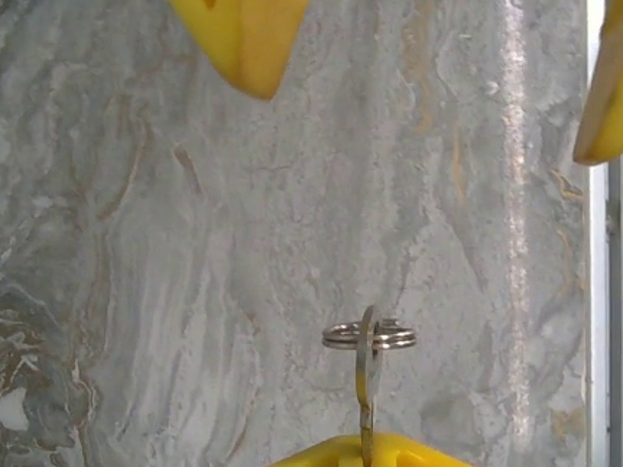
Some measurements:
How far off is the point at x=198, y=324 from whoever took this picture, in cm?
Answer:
28.4 centimetres.
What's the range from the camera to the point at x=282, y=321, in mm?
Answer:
283 millimetres.
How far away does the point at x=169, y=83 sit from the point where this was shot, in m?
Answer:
0.279 metres.
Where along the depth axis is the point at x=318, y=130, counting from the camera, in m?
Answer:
0.279 metres.
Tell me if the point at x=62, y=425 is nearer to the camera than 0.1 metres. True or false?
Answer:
False.
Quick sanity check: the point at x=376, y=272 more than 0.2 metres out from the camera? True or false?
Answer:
True.
